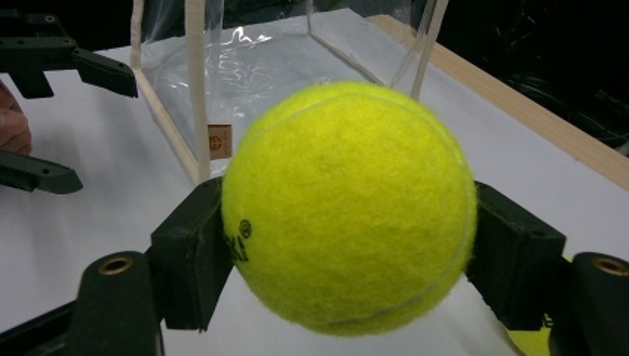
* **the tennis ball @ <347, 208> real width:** 5.8 centimetres
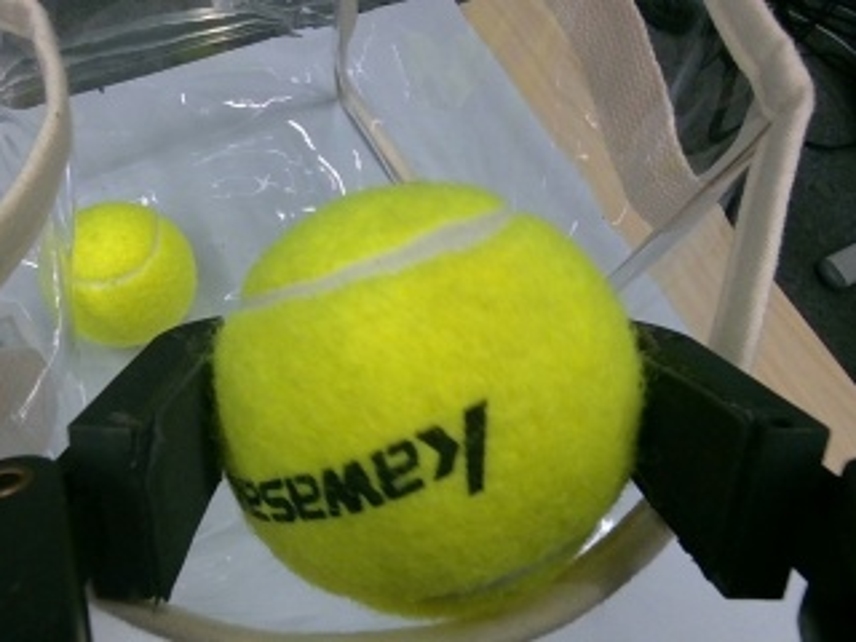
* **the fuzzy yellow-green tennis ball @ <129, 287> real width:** 5.0 centimetres
